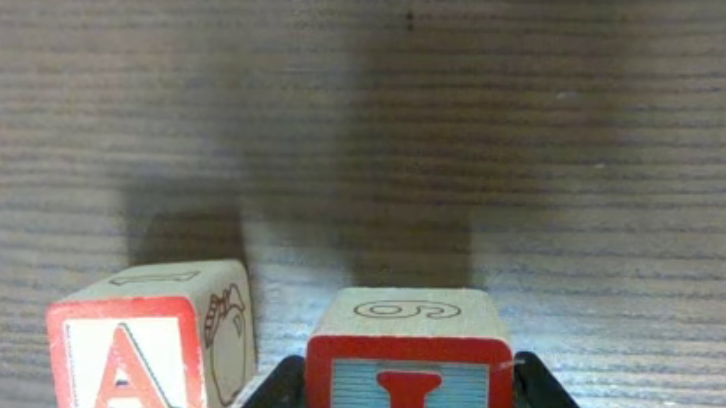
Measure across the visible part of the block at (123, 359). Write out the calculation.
Real size ≈ 4.1 cm
Endpoints: (51, 366), (255, 349)
Size in pixels = √((255 − 51)² + (366 − 349)²) = 205 px
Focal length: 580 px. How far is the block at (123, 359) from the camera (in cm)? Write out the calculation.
Distance from the camera = focal length × real size ÷ size in pixels = 580 × 4.1 ÷ 205 = 11.6 cm
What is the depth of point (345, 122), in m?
0.132
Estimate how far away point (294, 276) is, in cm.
13.7
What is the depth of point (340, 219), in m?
0.134
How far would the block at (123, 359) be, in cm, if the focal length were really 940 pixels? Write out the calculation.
Distance from the camera = focal length × real size ÷ size in pixels = 940 × 4.1 ÷ 205 = 18.8 cm
